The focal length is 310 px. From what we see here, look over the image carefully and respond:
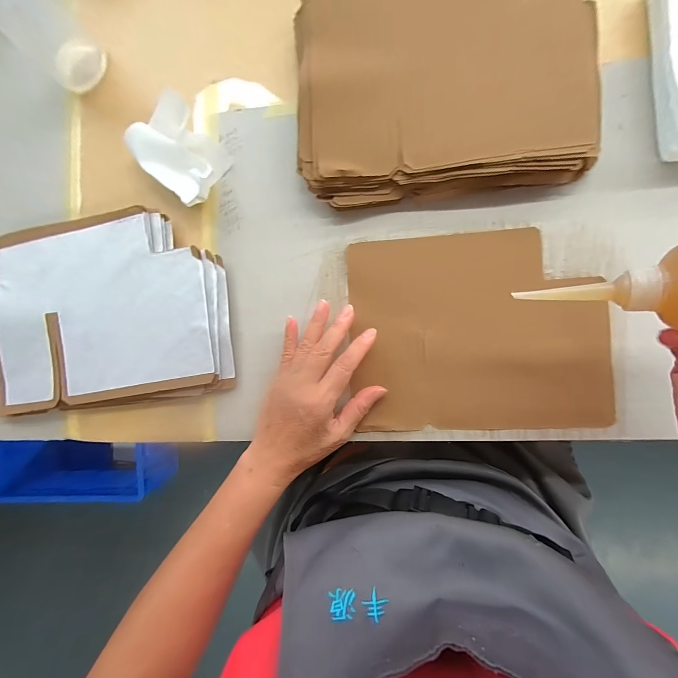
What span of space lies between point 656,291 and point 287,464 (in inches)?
11.62

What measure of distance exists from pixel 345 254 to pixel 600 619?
32.0 cm

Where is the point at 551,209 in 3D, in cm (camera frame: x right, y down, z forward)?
(21.1, -12.9, 30.4)

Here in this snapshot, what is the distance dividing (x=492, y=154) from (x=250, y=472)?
1.199 ft

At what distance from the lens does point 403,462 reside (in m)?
0.356

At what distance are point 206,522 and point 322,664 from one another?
15.4 cm

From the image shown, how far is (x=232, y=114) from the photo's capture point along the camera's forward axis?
0.342 metres

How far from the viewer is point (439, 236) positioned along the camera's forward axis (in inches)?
12.37

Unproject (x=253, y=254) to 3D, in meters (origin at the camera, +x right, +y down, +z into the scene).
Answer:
(-0.093, -0.091, 0.332)

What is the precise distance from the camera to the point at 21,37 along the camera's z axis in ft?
1.005

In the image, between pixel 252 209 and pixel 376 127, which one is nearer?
pixel 376 127

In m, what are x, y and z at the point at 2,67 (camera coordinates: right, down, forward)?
(-0.416, -0.336, 0.379)

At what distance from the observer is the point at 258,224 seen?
337mm

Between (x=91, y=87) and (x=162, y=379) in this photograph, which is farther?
(x=91, y=87)

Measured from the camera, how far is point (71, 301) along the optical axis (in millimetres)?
331

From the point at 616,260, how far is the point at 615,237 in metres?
0.022

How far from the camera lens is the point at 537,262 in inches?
11.94

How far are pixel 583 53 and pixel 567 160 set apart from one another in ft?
0.284

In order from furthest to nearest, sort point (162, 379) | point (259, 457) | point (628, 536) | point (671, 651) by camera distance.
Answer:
point (628, 536), point (162, 379), point (259, 457), point (671, 651)

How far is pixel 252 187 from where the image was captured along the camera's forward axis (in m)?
0.340

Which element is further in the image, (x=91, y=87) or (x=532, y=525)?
(x=91, y=87)

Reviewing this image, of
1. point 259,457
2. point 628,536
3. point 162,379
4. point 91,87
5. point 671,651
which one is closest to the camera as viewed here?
point 671,651

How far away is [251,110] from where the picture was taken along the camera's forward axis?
342 mm
